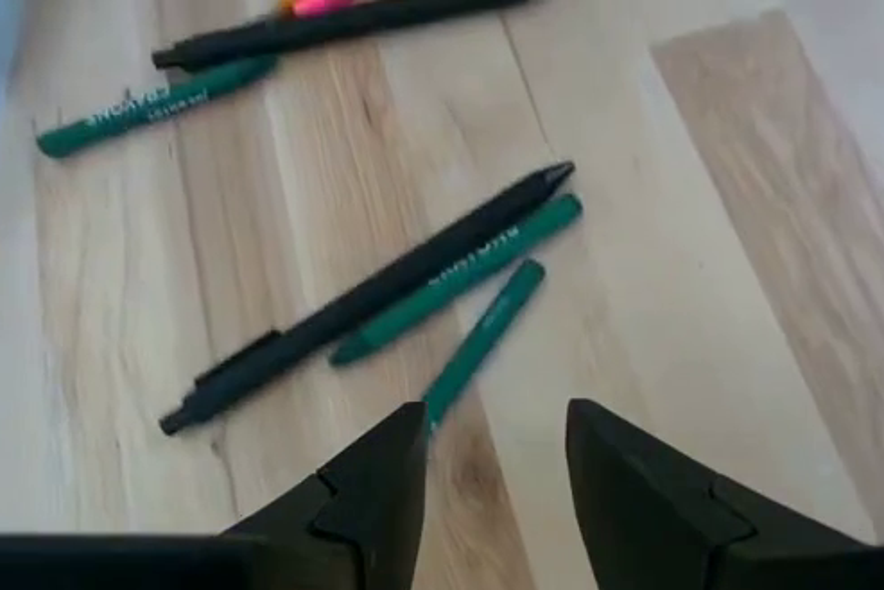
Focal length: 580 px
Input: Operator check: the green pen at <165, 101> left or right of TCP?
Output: left
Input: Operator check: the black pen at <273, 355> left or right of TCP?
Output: left
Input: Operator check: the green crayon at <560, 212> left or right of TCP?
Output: right
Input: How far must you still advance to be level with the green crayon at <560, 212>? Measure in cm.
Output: 8.0 centimetres
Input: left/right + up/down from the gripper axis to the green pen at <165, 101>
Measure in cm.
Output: left: 11.0 centimetres and up: 6.1 centimetres
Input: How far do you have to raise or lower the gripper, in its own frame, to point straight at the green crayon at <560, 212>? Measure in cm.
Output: up: 2.8 centimetres
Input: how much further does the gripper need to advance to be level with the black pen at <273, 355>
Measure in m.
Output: 0.059 metres
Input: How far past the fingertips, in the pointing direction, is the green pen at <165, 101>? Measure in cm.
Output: 12.1 centimetres
